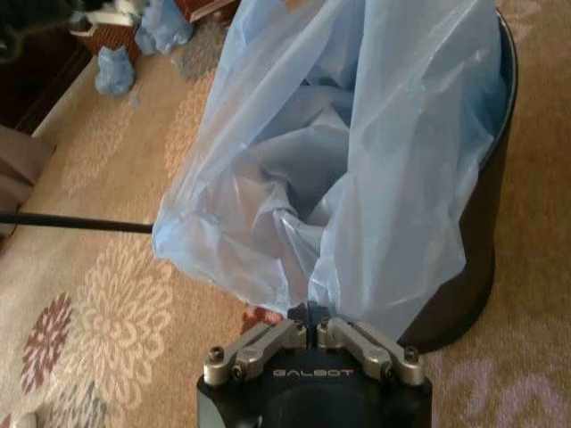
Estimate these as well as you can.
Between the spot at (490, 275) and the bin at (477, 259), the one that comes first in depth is the bin at (477, 259).
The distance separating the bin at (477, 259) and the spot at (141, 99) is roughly 1190 mm.
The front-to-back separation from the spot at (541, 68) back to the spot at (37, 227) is 688 mm.
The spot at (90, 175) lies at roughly 1085 mm from the camera.
